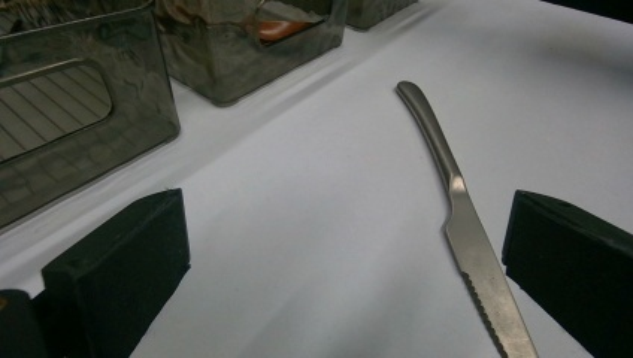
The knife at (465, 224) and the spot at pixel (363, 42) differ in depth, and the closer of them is the knife at (465, 224).
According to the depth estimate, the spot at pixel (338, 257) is 15.8 cm from the camera.
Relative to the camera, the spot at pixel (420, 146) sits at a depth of 21.9 cm.
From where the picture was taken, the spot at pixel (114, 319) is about 6.2 cm away.
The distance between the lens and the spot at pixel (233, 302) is 13.8 cm.
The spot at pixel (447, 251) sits 16.6 cm from the camera.
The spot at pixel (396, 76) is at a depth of 28.0 cm.
